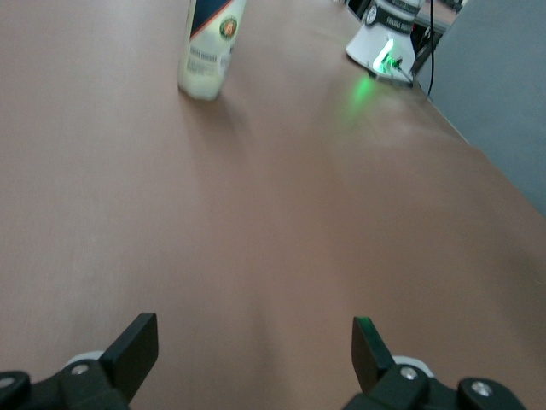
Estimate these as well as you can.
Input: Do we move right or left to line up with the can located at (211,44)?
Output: left
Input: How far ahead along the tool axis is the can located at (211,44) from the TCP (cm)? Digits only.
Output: 32.4
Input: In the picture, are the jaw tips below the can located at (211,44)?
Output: yes
